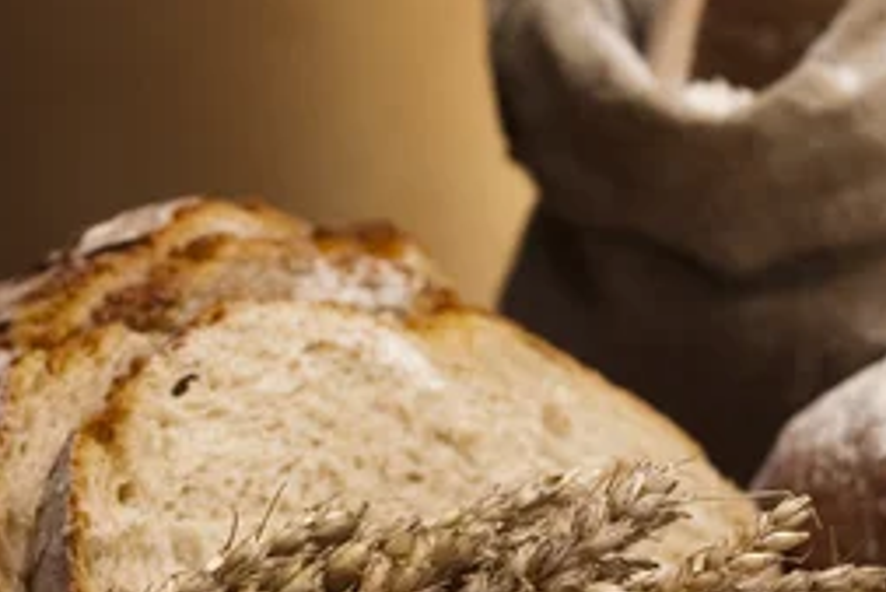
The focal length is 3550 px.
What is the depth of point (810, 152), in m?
0.998
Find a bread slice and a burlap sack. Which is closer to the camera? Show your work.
Bread slice: pixel (327, 436), depth ≈ 84.6 cm
Burlap sack: pixel (775, 173), depth ≈ 99.9 cm
Comparison: 84.6 < 99.9
Closer to the camera: bread slice
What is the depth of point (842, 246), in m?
1.025
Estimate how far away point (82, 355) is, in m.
0.860
